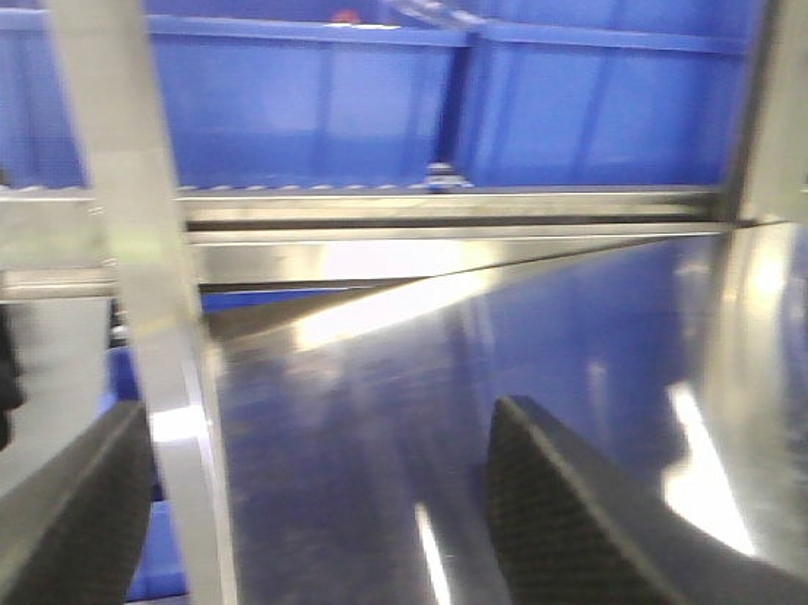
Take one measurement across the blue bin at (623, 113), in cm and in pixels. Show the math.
Actual size ≈ 28.4 cm
Opposite edges: (463, 102), (737, 121)
Apparent size = √((737 - 463)² + (121 - 102)²) = 275 px
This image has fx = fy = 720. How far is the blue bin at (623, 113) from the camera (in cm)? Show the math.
Depth = focal length · actual size / apparent size = 720 · 28.4 / 275 = 74.4 cm
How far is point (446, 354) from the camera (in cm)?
58.6
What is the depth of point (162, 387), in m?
0.668
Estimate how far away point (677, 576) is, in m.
0.071
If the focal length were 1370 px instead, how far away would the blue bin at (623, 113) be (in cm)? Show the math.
Depth = focal length · actual size / apparent size = 1370 · 28.4 / 275 = 141.5 cm
